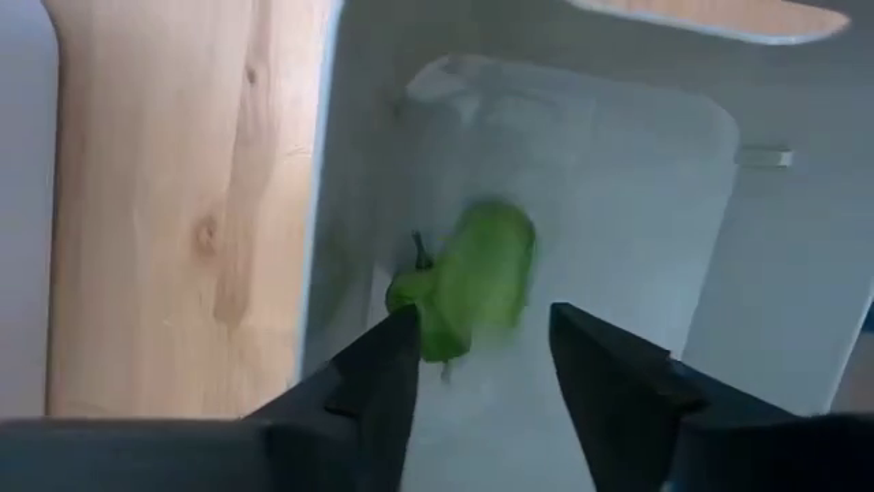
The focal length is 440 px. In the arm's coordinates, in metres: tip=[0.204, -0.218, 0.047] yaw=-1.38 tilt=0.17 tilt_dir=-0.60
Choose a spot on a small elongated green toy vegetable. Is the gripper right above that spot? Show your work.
Small elongated green toy vegetable: at (466, 293)
Going straight down, the gripper lands at: (457, 281)
Gap right in the image ≈ 0.003 m
Gap up in the image ≈ -0.005 m
Image right, in the arm's axes = (cos(yaw), sin(yaw)) = (cos(-1.38), sin(-1.38)) = (0.190, -0.982)
Image up, in the arm's axes = (-sin(yaw), cos(yaw)) = (0.982, 0.190)
Move = gap right · image right + gap up · image up = 0.003 · (0.190, -0.982) + (-0.005) · (0.982, 0.190) = (-0.004, -0.004) m
New position = tip + move = (0.204, -0.218) + (-0.004, -0.004) = (0.200, -0.222) m
Length of the move = √((-0.004)² + (-0.004)²) = 0.006 m
Lined up (within 0.02 m)? 0.006 < 0.02, so yes
